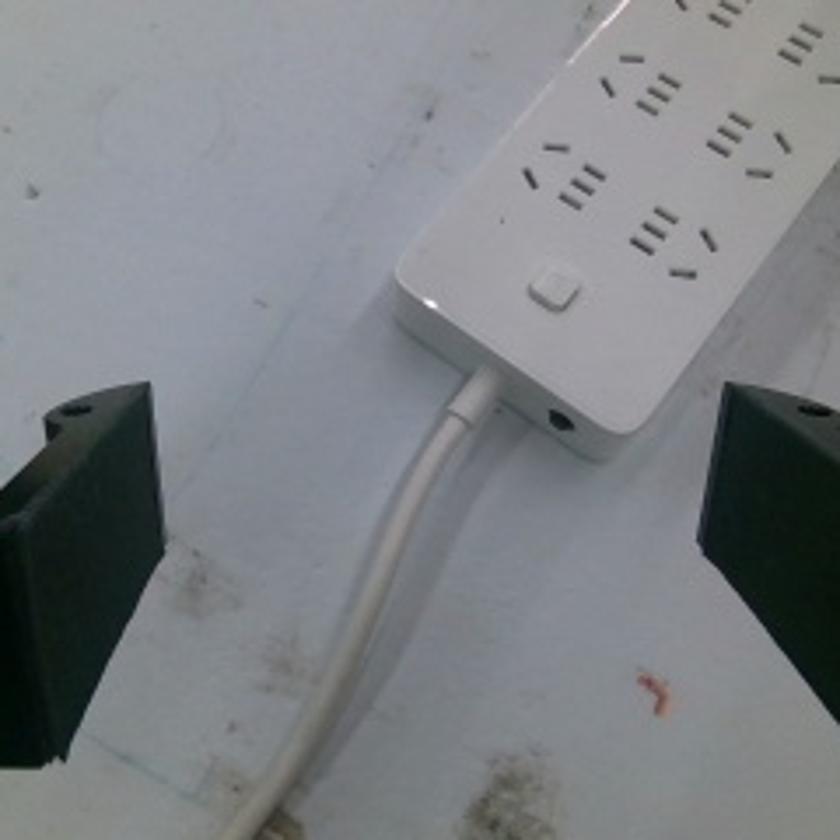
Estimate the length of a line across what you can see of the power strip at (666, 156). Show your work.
Actual size ≈ 8.3 cm
Edges: (561, 78), (778, 239)
Apparent size = √((778 - 561)² + (239 - 78)²) = 270 px
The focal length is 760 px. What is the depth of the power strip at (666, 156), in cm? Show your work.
Depth = focal length × actual size / apparent size = 760 × 8.3 / 270 = 23.4 cm
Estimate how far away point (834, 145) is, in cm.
22.9
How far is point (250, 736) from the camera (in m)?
0.220
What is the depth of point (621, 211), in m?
0.228
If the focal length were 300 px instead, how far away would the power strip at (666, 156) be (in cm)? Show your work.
Depth = focal length × actual size / apparent size = 300 × 8.3 / 270 = 9.2 cm
